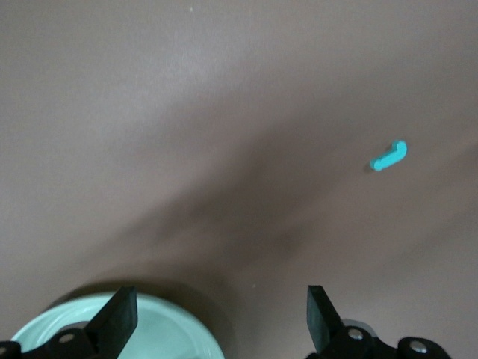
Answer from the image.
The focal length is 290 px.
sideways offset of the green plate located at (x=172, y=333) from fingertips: left: 5 cm
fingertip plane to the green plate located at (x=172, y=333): 10 cm
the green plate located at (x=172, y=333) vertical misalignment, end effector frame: down: 9 cm
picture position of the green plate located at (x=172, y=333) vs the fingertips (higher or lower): lower
